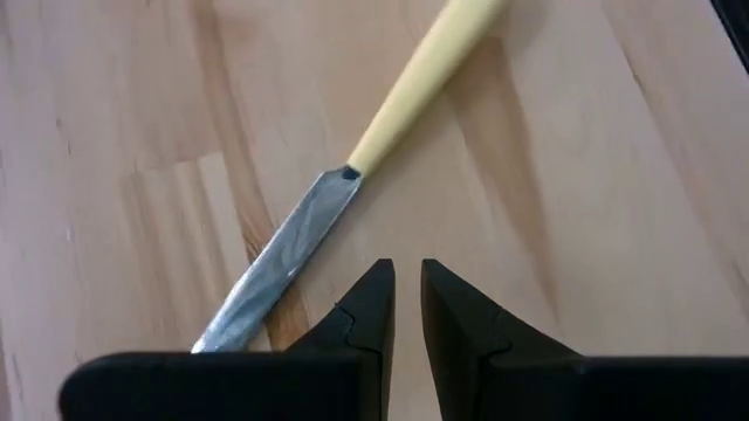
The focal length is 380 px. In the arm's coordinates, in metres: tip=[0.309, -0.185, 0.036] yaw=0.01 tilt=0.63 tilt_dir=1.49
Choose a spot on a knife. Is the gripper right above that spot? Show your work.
Knife: at (287, 240)
Going straight down, the gripper lands at: (398, 290)
Error right in the image ≈ -0.041 m
Error up in the image ≈ 0.017 m
Image right, in the arm's axes = (cos(yaw), sin(yaw)) = (cos(0.01), sin(0.01)) = (1.000, 0.010)
Image up, in the arm's axes = (-sin(yaw), cos(yaw)) = (-0.010, 1.000)
Move = error right × image right + error up × image up = -0.041 × (1.000, 0.010) + 0.017 × (-0.010, 1.000) = (-0.041, 0.017) m
Goal = tip + move = (0.309, -0.185) + (-0.041, 0.017) = (0.268, -0.168) m
Length of the move = √((-0.041)² + 0.017²) = 0.044 m
Lined up (within 0.02 m)? 0.044 ≥ 0.02, so no
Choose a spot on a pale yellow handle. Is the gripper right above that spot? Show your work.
Pale yellow handle: at (406, 95)
Going straight down, the gripper lands at: (398, 290)
Error right in the image ≈ 0.004 m
Error up in the image ≈ 0.074 m
Image right, in the arm's axes = (cos(yaw), sin(yaw)) = (cos(0.01), sin(0.01)) = (1.000, 0.010)
Image up, in the arm's axes = (-sin(yaw), cos(yaw)) = (-0.010, 1.000)
Move = error right × image right + error up × image up = 0.004 × (1.000, 0.010) + 0.074 × (-0.010, 1.000) = (0.003, 0.074) m
Goal = tip + move = (0.309, -0.185) + (0.003, 0.074) = (0.312, -0.111) m
Length of the move = √(0.003² + 0.074²) = 0.074 m
Lined up (within 0.02 m)? 0.074 ≥ 0.02, so no
